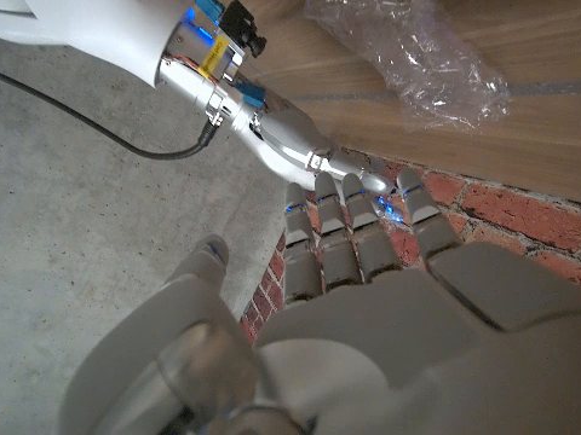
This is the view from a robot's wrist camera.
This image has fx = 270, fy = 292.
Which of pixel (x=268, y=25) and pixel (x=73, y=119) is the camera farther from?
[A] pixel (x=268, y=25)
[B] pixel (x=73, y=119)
B

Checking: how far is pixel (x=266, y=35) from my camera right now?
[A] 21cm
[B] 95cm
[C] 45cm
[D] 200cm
C

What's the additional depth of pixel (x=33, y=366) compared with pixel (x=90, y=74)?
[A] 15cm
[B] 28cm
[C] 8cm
A

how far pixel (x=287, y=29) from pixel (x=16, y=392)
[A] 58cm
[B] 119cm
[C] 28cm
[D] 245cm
B

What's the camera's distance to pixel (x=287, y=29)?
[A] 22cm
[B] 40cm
B

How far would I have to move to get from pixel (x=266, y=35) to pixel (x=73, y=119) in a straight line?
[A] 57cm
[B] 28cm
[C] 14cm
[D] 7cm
A

